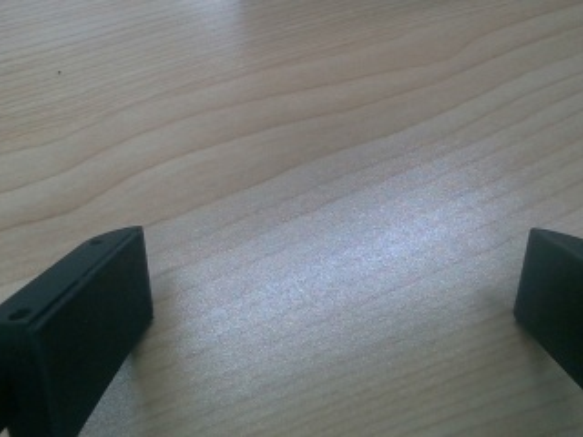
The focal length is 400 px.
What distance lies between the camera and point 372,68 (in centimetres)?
13.7

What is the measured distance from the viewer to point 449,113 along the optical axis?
0.419 feet

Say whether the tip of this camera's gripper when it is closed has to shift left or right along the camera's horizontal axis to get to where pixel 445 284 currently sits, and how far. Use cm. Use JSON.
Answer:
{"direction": "right", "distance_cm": 2.9}

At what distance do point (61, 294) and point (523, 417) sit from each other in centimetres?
9.9

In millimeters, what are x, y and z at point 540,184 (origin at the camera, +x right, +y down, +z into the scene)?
(74, -10, 116)

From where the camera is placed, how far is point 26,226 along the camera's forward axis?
112 millimetres

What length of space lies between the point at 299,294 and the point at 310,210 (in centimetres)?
2.4

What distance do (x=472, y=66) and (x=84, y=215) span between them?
136 millimetres

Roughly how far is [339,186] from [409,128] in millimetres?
32

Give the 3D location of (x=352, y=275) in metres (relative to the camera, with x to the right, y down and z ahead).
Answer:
(0.016, 0.015, 0.105)

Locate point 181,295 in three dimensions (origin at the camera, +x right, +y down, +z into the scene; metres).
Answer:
(-0.028, 0.020, 0.103)

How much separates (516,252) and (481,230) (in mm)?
11

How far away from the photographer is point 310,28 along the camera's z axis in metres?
0.147

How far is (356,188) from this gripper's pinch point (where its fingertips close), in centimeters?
1.8

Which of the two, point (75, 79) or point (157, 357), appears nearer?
point (157, 357)

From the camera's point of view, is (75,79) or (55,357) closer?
(55,357)

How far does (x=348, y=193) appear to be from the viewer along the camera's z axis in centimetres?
11.5

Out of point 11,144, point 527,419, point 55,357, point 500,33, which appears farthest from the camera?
point 500,33

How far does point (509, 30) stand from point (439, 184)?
7.7 centimetres

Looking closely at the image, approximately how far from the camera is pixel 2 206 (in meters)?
0.114

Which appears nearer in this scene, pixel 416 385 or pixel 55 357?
pixel 55 357

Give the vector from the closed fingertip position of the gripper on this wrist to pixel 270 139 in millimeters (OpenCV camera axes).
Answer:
(-18, -32, 11)

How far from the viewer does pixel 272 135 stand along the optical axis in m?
0.125

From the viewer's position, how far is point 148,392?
93mm

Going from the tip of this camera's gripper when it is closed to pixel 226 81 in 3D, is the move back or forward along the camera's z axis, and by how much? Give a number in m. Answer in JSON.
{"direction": "forward", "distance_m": 0.022}

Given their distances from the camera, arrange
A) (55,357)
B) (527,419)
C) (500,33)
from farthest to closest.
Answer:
(500,33) > (527,419) > (55,357)

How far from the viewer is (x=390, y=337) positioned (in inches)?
3.84
